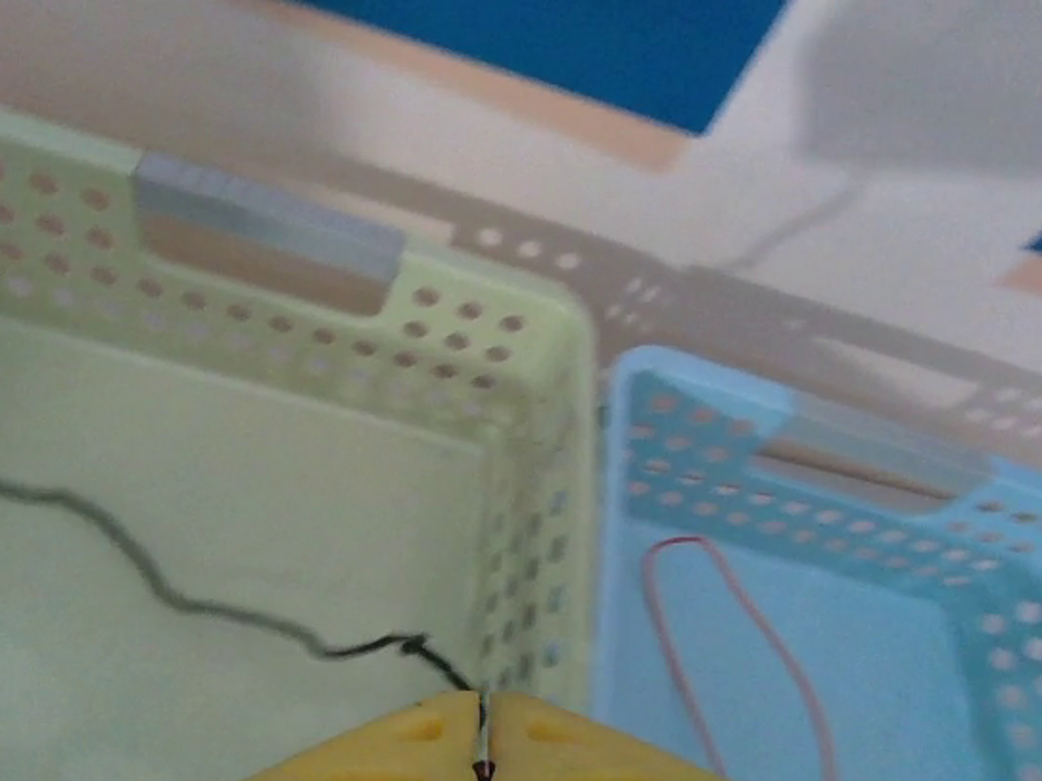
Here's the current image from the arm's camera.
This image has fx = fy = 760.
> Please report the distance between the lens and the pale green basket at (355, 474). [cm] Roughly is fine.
approximately 28 cm
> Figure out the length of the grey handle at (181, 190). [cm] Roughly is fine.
approximately 8 cm
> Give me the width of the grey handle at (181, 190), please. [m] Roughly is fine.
approximately 0.02 m
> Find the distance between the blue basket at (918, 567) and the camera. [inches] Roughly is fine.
approximately 12 in
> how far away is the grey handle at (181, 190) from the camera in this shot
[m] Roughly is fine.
approximately 0.22 m
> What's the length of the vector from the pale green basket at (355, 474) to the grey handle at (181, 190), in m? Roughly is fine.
approximately 0.11 m
